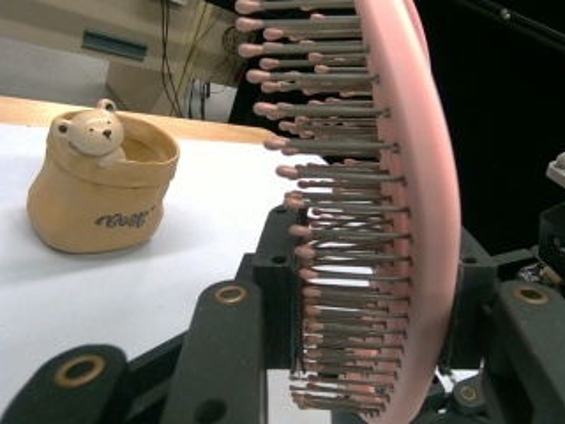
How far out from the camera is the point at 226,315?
6.9cm

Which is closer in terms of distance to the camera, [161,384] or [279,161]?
[161,384]

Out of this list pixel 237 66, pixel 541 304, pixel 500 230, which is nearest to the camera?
pixel 541 304

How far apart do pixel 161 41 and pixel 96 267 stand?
1436mm

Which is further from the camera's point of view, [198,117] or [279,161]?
[198,117]

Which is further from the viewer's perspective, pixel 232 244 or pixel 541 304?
pixel 232 244

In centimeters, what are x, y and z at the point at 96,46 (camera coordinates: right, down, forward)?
(-63.9, -57.1, 137.9)

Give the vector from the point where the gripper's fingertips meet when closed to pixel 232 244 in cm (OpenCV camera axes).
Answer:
(-6.4, 2.2, 24.1)

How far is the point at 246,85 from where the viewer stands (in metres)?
1.526

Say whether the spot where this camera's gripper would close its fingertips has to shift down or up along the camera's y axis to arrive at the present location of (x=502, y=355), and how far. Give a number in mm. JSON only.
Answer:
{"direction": "down", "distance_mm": 20}

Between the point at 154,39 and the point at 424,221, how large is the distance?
5.317ft

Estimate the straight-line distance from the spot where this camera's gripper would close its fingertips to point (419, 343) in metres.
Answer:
0.042

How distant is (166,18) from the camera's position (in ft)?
4.719

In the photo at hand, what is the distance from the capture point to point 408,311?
0.255ft

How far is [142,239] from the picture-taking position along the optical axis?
0.292 m

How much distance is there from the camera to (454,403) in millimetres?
132

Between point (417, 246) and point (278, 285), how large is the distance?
0.030 meters

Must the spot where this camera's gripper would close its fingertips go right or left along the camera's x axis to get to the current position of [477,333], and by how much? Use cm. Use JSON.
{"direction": "right", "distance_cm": 2.1}

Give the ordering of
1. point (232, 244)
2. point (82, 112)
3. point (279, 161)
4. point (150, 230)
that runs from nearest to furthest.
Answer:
1. point (82, 112)
2. point (150, 230)
3. point (232, 244)
4. point (279, 161)

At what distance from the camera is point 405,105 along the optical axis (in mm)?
68

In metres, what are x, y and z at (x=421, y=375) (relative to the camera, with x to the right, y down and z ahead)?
(0.030, 0.035, 0.079)

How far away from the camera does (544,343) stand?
0.186 feet

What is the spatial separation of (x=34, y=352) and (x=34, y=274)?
5.6cm

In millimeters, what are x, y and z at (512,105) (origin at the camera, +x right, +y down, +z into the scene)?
(644, -299, 1012)

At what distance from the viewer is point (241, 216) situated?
0.397 m

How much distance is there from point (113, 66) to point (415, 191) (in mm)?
2213

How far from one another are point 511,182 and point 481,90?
284 mm
